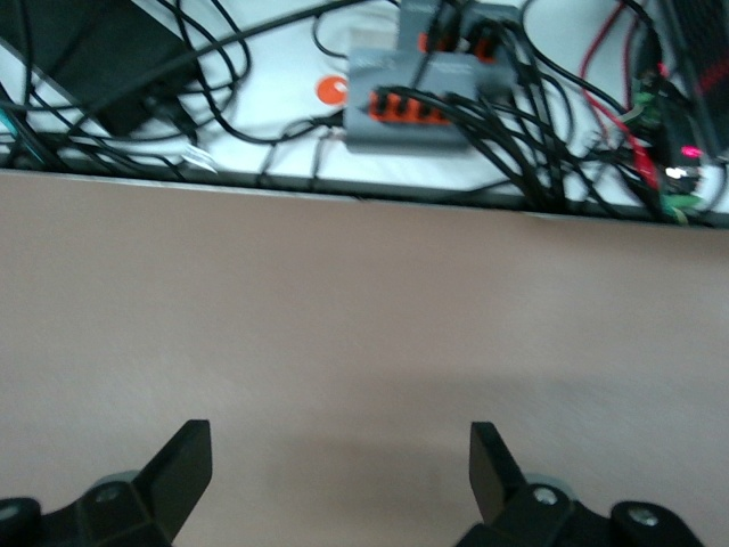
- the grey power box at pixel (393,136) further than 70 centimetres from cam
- no
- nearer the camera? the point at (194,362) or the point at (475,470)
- the point at (475,470)
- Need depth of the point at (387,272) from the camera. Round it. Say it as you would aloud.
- thirty centimetres
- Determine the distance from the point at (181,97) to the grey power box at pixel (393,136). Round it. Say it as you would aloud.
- seventeen centimetres
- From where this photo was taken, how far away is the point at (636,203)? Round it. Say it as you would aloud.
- thirty-four centimetres
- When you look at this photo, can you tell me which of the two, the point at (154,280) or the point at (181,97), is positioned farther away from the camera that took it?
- the point at (181,97)
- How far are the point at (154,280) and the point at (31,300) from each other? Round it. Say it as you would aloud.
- eight centimetres
